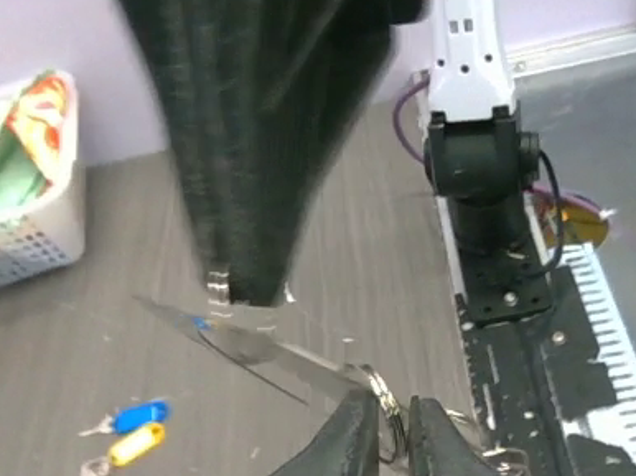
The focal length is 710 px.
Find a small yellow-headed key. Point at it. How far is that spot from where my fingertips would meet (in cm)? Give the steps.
Where the fingertips would meet: at (389, 408), depth ~ 14.9 cm
Small yellow-headed key: at (135, 445), depth ~ 58.5 cm
Ahead = object depth - fingertip depth = 58.5 - 14.9 = 43.6 cm
Right of the fingertips ~ -21.6 cm
Down from the fingertips ~ 8.3 cm
Straight-line distance = sqrt(ahead**2 + right**2 + down**2) = sqrt(43.6**2 + (-21.6)**2 + 8.3**2) = 49.4 cm
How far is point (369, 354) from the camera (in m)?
0.605
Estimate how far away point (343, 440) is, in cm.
11.4
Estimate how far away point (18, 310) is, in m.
0.726
